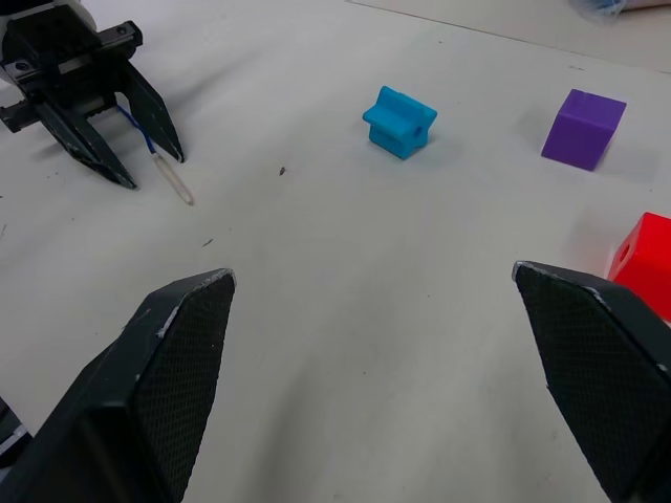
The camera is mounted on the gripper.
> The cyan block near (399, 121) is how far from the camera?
approx. 233 millimeters
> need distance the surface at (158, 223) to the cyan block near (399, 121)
approx. 145 millimeters
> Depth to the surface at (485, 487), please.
approx. 129 millimeters
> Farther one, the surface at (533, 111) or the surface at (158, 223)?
the surface at (533, 111)
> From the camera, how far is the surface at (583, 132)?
approx. 216 millimeters
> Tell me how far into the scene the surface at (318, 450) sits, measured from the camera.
approx. 144 millimeters
